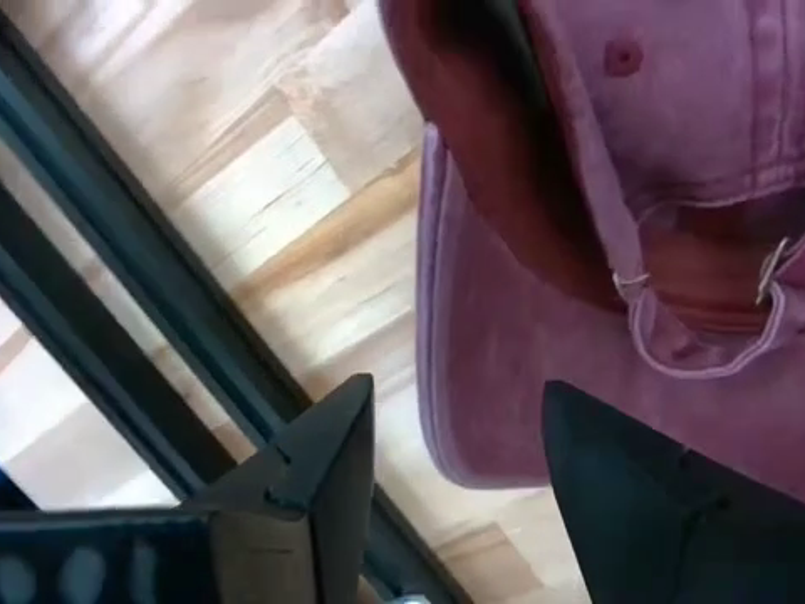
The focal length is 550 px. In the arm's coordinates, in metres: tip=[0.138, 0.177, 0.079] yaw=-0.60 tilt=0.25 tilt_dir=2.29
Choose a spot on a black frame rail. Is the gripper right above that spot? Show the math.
Black frame rail: at (91, 324)
Going straight down, the gripper lands at: (488, 341)
Error right in the picture: about -0.164 m
Error up in the picture: about -0.017 m (measured parallel to the ground, though from here the point appears above the landing spot)
Picture right, in the arm's axes = (cos(yaw), sin(yaw)) = (cos(-0.60), sin(-0.60)) = (0.825, -0.565)
Picture up, in the arm's axes = (-sin(yaw), cos(yaw)) = (0.565, 0.825)
Move = error right * picture right + error up * picture up = -0.164 * (0.825, -0.565) + (-0.017) * (0.565, 0.825) = (-0.145, 0.079) m
New position = tip + move = (0.138, 0.177) + (-0.145, 0.079) = (-0.007, 0.256) m
Distance to move = sqrt((-0.145)^2 + 0.079^2) = 0.165 m
Lined up (within 0.02 m)? 0.165 >= 0.02, so no
